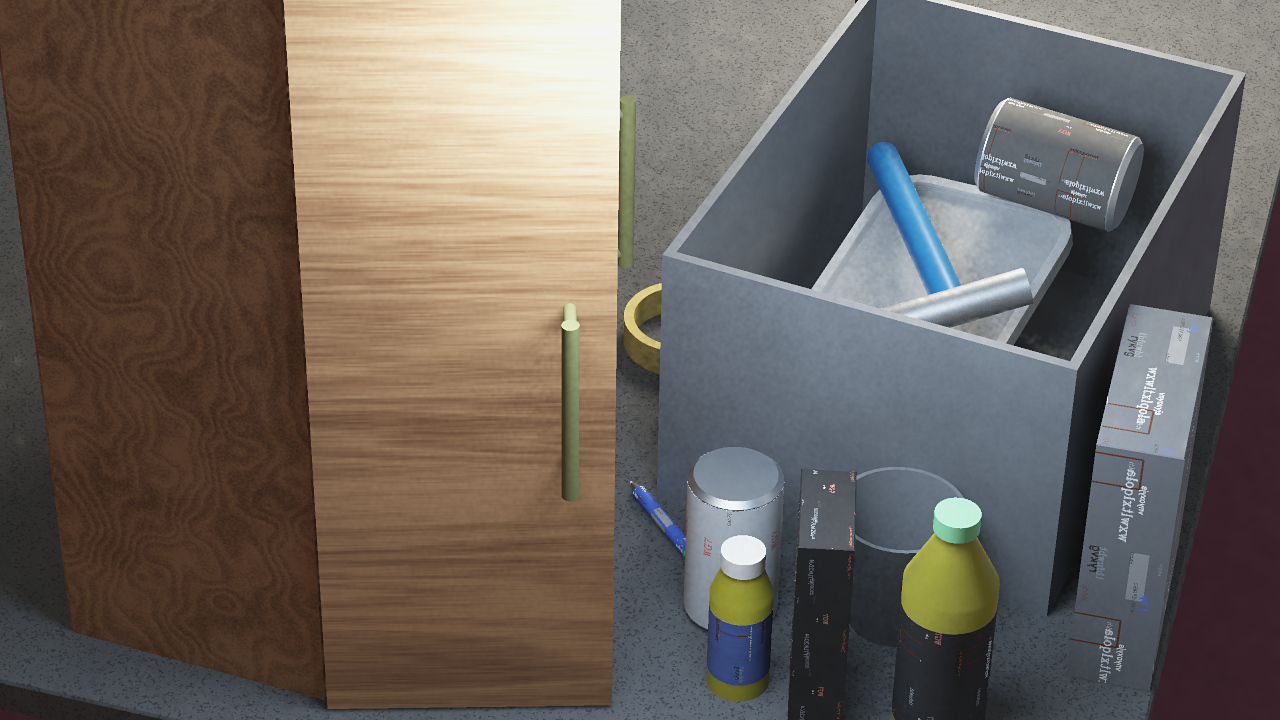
[request] I'd like the distance from the camera to the box at pixel (822, 594).
[reply] 2.10 metres
[request] I'd like the distance from the camera to the pen at pixel (659, 516).
[reply] 2.34 metres
[request] Could you tell me how far apart pixel (1227, 356) and the hammer at pixel (933, 259) really are?
[reply] 0.31 metres
[request] How far does the camera sit from the bottle at pixel (946, 622)?
[reply] 2.09 metres
[request] the depth at the hammer at pixel (933, 259)?
[reply] 2.34 metres
[request] In terms of distance to the camera, which is greater: pixel (1227, 356) or pixel (343, 485)?
[reply] pixel (1227, 356)
